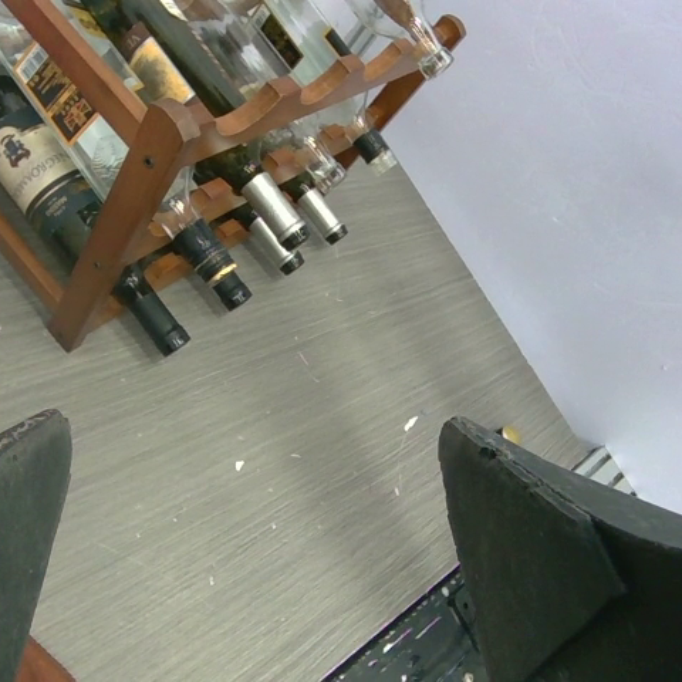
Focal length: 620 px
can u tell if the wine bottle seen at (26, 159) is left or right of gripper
left

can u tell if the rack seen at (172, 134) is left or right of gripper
left

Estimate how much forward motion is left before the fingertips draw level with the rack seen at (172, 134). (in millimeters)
224

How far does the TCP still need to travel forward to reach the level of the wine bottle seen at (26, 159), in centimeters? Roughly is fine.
37

